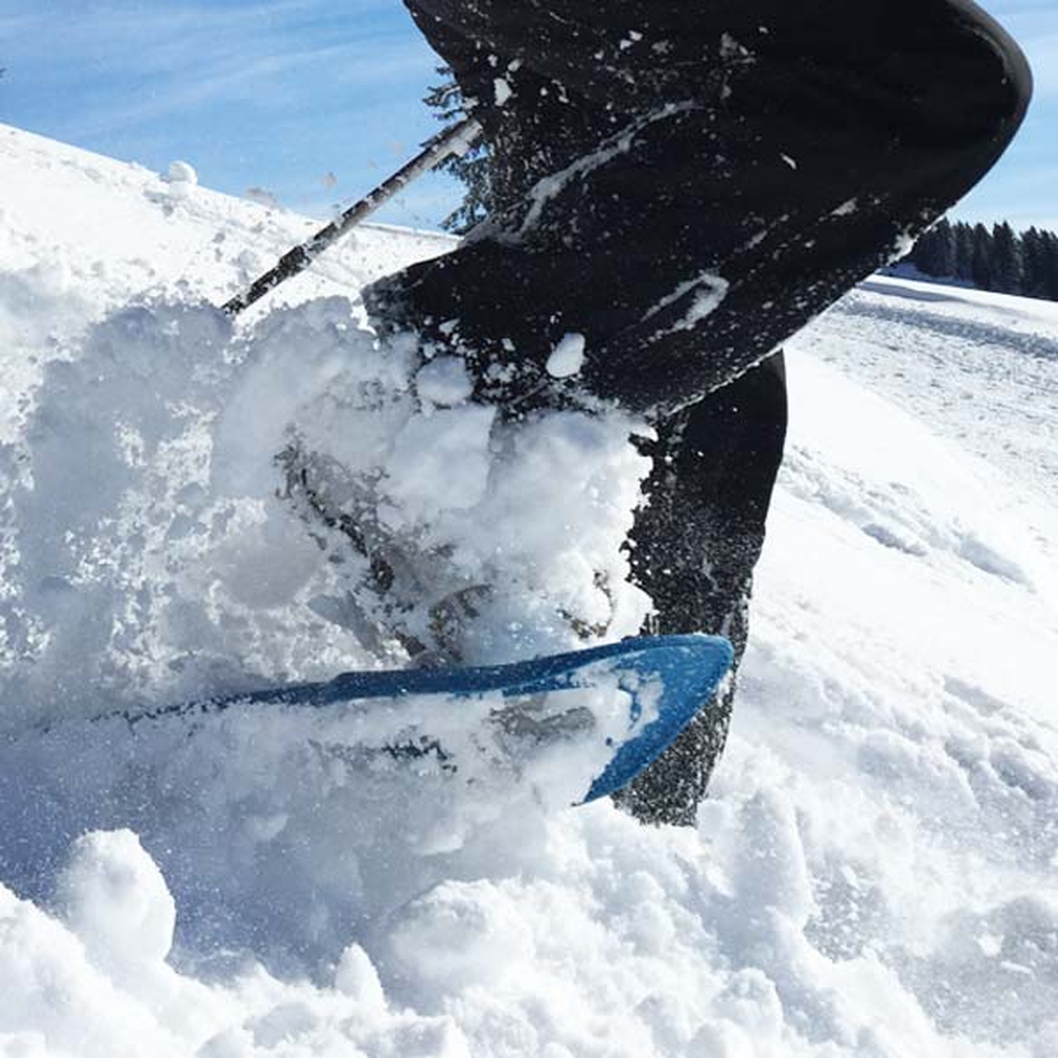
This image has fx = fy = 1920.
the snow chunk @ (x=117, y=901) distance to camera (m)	1.4
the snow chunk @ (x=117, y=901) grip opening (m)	0.1
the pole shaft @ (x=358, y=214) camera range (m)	2.0
